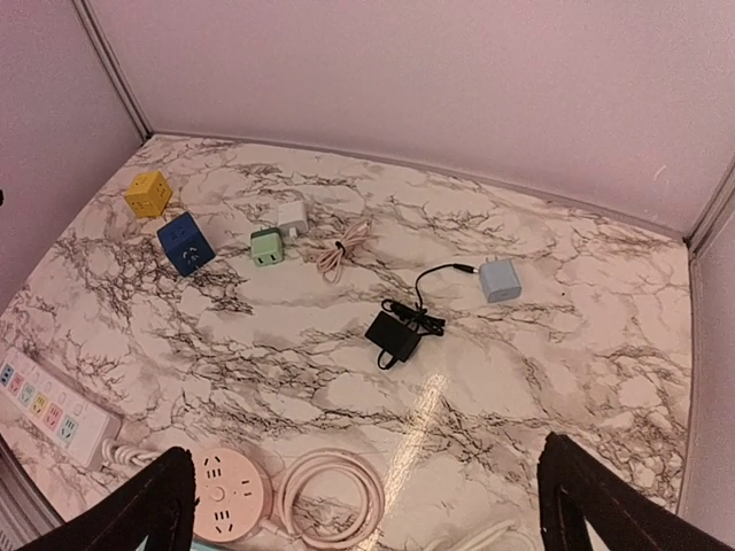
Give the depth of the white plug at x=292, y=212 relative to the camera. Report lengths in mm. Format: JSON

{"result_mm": 557}

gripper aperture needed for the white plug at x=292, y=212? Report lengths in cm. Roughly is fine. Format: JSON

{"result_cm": 4}

